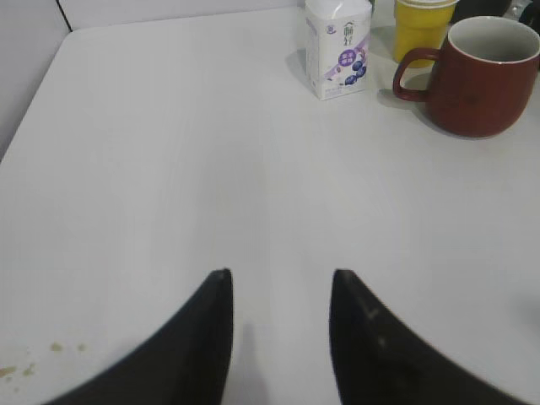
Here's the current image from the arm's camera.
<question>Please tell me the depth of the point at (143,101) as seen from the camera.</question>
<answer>The point at (143,101) sits about 47.9 cm away.</answer>
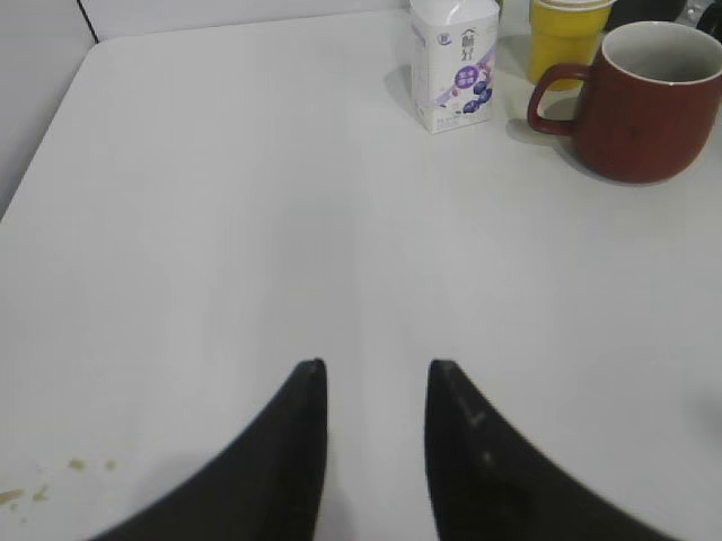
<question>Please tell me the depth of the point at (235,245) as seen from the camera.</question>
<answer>The point at (235,245) sits about 38.8 cm away.</answer>
